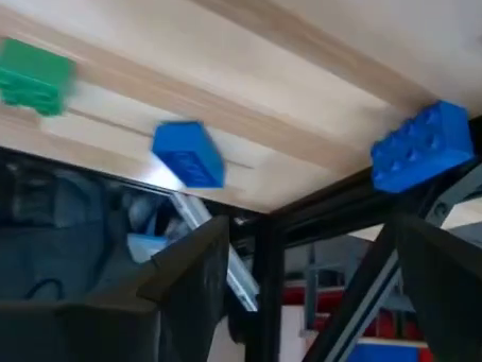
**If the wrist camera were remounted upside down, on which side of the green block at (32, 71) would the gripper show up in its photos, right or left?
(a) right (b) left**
b

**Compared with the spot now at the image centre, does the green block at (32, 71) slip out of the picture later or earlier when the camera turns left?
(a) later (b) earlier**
a

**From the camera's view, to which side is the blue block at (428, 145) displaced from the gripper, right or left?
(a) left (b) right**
b

